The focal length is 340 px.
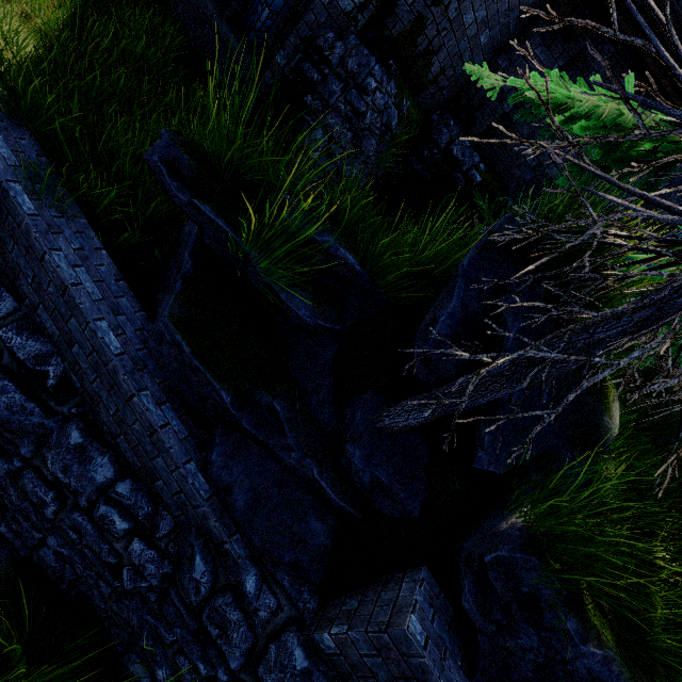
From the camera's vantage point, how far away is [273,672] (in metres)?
2.68

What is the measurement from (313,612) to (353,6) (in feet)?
25.9

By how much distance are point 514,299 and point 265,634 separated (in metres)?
3.45

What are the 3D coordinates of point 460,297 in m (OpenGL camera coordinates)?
(1.11, 0.40, -3.14)

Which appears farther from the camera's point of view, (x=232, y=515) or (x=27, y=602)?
(x=27, y=602)

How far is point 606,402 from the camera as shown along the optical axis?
3242 mm

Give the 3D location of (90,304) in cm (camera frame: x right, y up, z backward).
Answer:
(-226, 33, -306)

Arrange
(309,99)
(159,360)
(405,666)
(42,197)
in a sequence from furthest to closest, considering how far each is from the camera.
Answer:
(309,99) → (42,197) → (159,360) → (405,666)

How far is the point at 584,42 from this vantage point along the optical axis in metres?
6.41

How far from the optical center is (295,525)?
3.03 m

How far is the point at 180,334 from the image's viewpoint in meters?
2.73

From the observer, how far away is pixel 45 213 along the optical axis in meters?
3.18

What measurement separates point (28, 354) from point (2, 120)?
229 centimetres

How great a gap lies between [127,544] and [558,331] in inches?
159

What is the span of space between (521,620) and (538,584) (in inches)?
11.3

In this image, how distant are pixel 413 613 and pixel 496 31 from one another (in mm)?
9052

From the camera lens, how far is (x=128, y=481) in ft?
10.6

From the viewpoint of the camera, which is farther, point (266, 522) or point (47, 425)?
point (47, 425)

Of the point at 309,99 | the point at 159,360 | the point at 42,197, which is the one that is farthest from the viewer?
the point at 309,99

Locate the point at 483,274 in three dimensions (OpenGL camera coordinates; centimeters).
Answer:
(133, 62, -318)

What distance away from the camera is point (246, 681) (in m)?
2.78

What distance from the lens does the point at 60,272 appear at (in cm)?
301
